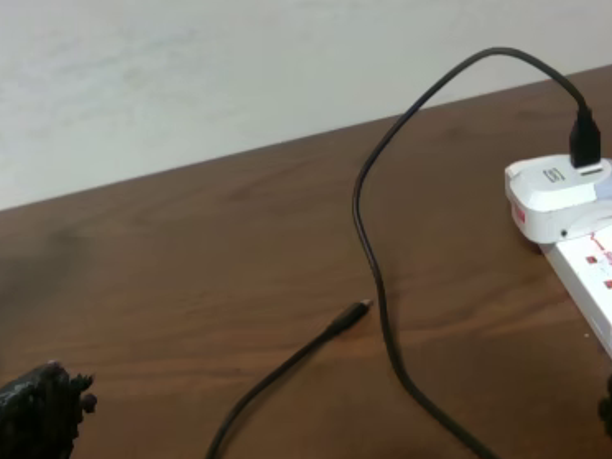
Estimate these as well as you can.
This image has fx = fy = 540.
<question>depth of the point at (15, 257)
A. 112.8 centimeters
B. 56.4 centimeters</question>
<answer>B.</answer>
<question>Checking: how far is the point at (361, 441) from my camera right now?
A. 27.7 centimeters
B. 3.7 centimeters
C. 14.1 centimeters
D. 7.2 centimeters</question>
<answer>A.</answer>
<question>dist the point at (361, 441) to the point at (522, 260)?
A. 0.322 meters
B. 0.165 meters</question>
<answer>B.</answer>
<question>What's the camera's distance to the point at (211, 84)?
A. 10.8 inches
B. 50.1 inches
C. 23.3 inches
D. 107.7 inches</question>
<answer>C.</answer>
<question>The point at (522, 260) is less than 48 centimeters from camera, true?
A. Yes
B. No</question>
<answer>A.</answer>
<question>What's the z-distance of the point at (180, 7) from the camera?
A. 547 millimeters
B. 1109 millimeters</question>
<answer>A.</answer>
